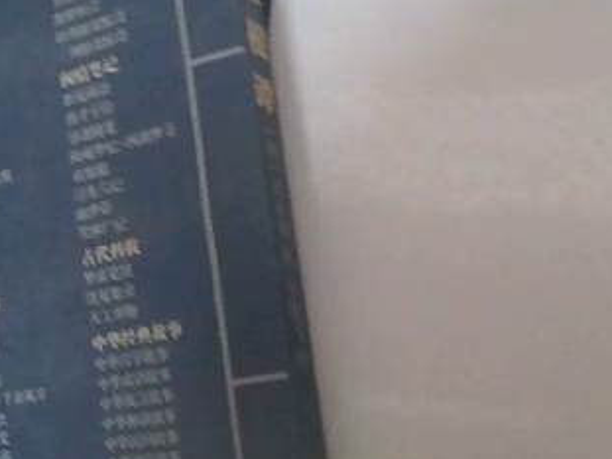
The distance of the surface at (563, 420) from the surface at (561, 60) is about 5 centimeters.
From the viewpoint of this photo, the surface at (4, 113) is 14 centimeters away.
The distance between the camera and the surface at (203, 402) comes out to 12 centimeters.
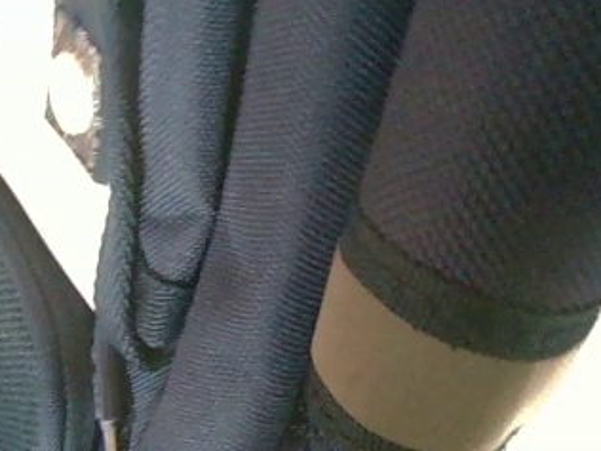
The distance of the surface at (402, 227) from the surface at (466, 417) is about 2 centimeters.
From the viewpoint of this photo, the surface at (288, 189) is 9 centimeters away.
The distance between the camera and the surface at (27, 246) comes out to 17 centimeters.
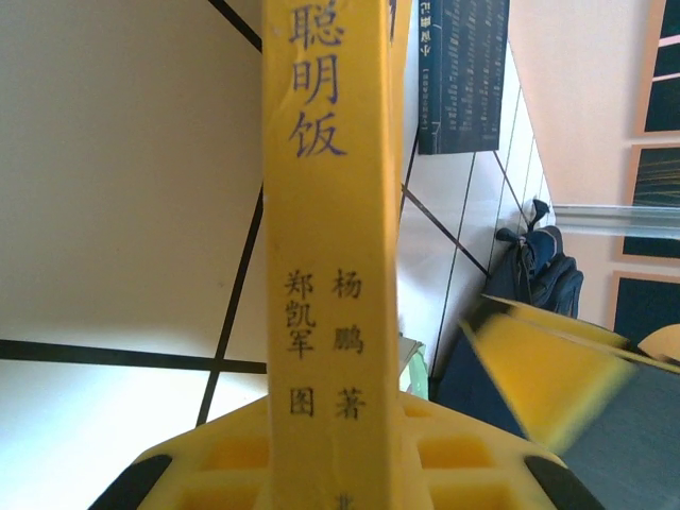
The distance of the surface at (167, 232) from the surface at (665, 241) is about 87 centimeters.
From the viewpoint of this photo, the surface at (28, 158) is 8 centimeters away.
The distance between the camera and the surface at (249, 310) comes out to 14 centimeters.
